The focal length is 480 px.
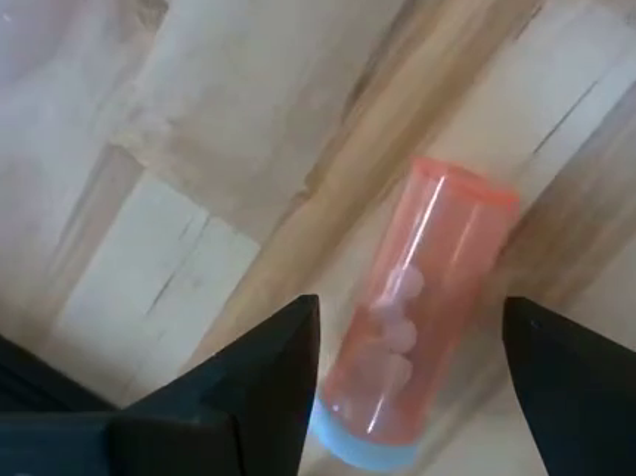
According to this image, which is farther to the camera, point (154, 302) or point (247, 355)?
point (154, 302)

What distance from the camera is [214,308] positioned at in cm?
12.5

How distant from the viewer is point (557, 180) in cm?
9.7

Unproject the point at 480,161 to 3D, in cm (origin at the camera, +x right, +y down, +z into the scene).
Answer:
(3.5, -1.7, 10.0)

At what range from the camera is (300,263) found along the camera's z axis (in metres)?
0.12

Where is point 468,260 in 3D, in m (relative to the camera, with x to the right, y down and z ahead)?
(0.032, 0.005, 0.099)

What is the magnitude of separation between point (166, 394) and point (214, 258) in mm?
57

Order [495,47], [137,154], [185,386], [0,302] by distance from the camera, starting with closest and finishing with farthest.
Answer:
[185,386] < [495,47] < [137,154] < [0,302]

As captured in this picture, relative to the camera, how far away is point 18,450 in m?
0.04

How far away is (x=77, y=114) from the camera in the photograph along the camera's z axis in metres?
0.12

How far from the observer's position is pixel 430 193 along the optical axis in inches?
3.88

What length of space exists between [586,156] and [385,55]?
0.05 metres

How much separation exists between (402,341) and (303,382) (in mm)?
26

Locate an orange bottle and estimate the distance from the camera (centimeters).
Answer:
[419,310], 10.3 centimeters

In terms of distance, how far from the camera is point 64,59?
0.11 metres

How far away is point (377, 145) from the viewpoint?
0.339 ft

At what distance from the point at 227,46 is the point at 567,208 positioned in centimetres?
8.1

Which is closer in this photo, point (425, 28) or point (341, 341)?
point (425, 28)
